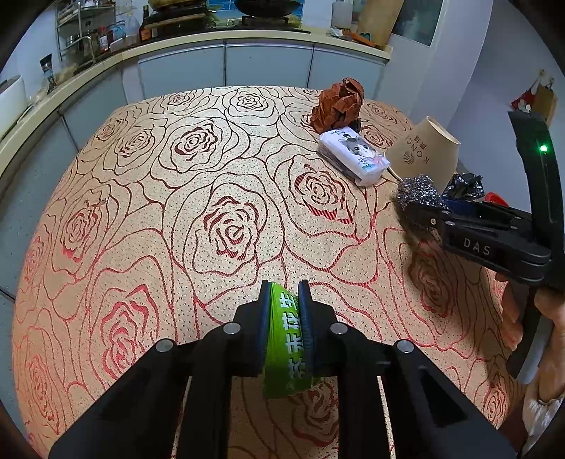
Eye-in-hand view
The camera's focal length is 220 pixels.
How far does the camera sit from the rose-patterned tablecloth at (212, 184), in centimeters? The rose-patterned tablecloth at (212, 184) sits about 20.0 centimeters away.
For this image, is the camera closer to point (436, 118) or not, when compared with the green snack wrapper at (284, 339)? no
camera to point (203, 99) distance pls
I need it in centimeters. Maybe 31.5 centimeters.
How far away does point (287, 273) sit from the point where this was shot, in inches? Close to 6.2 inches.
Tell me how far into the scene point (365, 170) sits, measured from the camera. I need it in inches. Estimated at 7.7 inches.
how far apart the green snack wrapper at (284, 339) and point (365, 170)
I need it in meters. About 0.173 meters.
